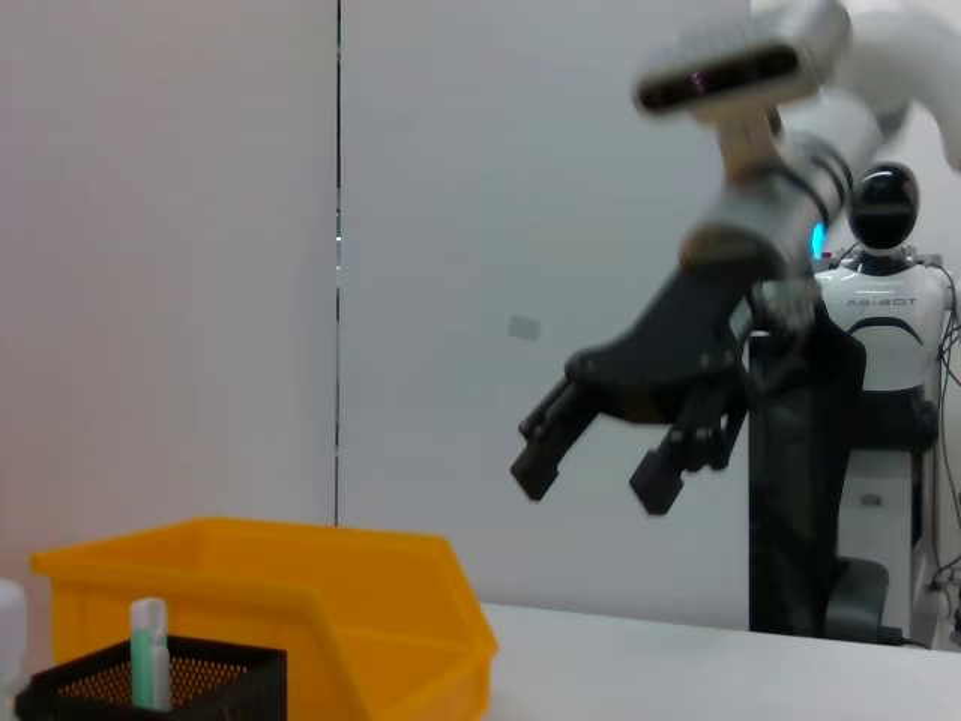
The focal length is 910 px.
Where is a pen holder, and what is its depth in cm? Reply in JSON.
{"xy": [245, 684], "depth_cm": 33.2}
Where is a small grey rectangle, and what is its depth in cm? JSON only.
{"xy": [526, 329], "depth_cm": 86.5}
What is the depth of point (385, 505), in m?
0.91
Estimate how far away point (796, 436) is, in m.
1.57
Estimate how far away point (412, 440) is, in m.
0.90
